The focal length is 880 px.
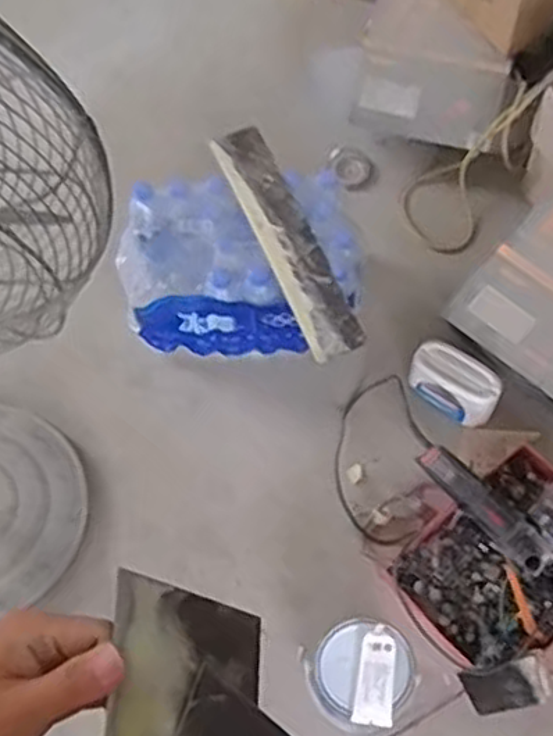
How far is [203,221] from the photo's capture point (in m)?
1.472

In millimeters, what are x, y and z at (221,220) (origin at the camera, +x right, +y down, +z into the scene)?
(-88, -235, 1470)

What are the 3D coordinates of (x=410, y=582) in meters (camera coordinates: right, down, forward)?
(0.216, 0.346, 1.389)

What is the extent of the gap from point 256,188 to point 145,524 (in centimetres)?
58.5

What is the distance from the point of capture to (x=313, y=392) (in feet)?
5.100

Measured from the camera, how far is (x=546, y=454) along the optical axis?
1515 mm

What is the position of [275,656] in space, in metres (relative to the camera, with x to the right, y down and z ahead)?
(-0.001, 0.458, 1.359)

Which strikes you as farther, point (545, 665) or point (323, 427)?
point (323, 427)

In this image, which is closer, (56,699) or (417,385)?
(56,699)

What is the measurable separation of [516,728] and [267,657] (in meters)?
0.401

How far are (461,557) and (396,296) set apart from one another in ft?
1.645

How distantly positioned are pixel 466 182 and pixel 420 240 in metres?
0.141

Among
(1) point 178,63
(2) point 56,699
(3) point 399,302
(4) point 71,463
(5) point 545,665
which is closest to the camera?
(2) point 56,699

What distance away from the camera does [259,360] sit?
1.582 metres

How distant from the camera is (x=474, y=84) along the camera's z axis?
5.404 feet

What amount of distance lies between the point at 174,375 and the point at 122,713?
1178mm

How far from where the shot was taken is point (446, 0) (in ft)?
5.702

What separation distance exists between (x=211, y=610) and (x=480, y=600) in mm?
1026

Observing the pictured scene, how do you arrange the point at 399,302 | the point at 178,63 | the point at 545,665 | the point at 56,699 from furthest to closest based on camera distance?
1. the point at 178,63
2. the point at 399,302
3. the point at 545,665
4. the point at 56,699

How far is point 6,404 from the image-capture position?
1544mm

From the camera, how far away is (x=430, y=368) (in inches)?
59.78

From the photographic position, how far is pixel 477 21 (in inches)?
67.09
